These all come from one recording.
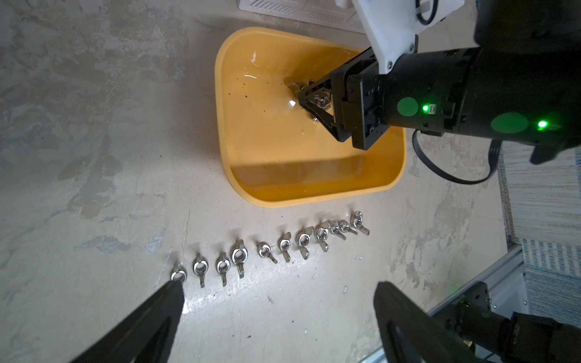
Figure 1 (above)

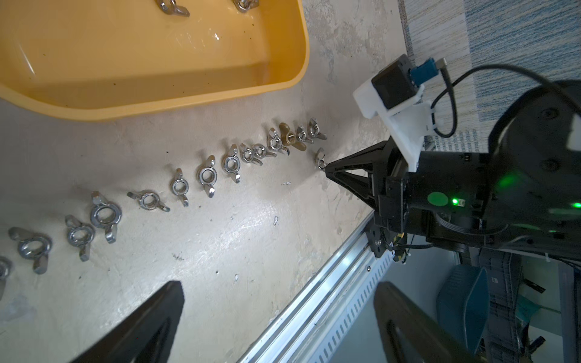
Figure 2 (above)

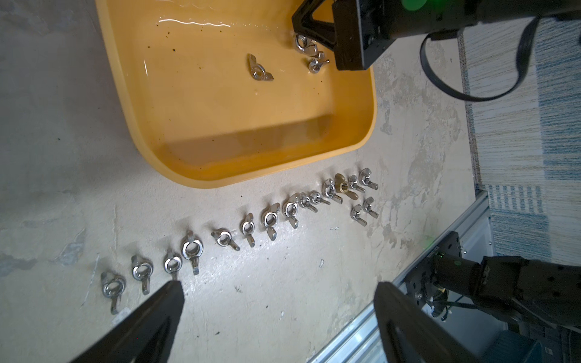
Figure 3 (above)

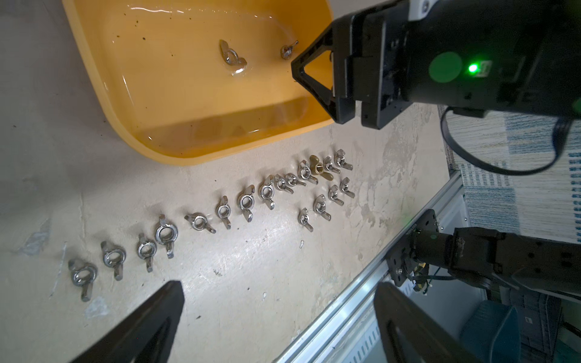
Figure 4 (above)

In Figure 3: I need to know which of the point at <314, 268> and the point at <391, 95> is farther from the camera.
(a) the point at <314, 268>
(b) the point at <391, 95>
b

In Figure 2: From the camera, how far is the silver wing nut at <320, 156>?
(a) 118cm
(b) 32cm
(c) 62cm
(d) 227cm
b

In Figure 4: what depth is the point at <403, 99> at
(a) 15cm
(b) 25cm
a

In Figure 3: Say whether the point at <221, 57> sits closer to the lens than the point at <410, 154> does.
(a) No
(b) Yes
b

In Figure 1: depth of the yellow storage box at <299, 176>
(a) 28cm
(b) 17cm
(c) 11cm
a

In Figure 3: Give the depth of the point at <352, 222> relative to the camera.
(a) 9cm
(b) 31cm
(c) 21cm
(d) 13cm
b

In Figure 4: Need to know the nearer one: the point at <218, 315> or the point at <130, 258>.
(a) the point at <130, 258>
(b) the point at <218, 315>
a

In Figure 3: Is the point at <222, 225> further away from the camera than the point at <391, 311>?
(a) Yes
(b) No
a

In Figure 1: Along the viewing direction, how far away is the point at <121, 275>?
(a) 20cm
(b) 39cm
a

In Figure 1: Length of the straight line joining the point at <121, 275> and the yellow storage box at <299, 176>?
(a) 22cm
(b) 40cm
a

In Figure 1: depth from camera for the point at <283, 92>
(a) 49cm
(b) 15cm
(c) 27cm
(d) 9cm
c

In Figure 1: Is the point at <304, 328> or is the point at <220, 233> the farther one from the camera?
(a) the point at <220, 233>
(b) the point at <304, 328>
b

